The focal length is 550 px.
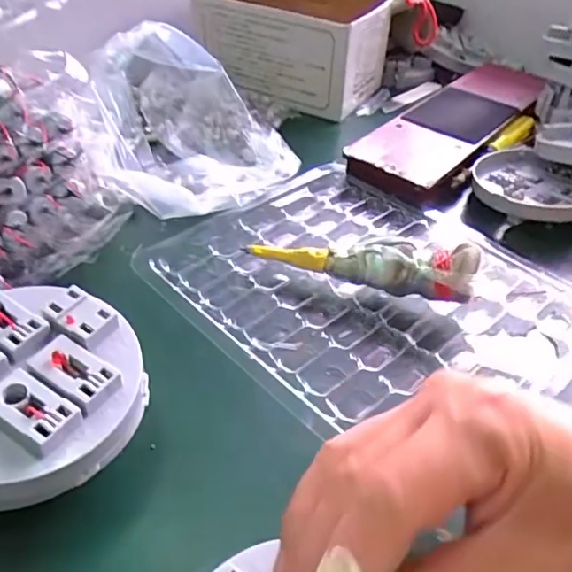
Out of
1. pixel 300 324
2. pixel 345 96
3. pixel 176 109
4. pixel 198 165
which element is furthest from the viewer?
pixel 345 96

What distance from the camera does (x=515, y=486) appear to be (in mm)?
170

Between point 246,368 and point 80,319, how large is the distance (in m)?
0.094

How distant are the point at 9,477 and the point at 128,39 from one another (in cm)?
37.5

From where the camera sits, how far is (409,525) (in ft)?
0.518

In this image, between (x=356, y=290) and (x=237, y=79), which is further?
(x=237, y=79)

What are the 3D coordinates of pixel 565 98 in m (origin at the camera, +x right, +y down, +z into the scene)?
(0.260, -0.174, 0.512)

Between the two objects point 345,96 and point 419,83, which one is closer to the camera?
point 345,96

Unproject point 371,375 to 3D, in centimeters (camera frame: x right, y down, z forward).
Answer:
(4.8, 5.1, 31.2)

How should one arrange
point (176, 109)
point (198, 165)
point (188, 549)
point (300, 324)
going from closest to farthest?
point (188, 549) < point (300, 324) < point (198, 165) < point (176, 109)

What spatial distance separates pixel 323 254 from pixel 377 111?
290mm

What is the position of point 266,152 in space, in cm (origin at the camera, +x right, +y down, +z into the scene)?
(-1.7, -11.5, 47.6)

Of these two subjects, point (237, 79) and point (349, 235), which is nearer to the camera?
point (349, 235)

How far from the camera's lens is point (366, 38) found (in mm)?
546

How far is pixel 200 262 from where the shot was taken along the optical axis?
1.261 ft

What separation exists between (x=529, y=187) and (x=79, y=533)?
0.403m

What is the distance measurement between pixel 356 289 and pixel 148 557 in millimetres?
196

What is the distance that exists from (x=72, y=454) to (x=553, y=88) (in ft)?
1.696

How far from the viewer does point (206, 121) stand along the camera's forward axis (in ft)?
1.696

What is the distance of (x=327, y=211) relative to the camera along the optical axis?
1.437ft

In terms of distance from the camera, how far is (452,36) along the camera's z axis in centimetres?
66.0

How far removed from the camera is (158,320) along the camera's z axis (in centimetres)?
34.3

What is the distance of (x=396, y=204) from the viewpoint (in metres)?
0.438
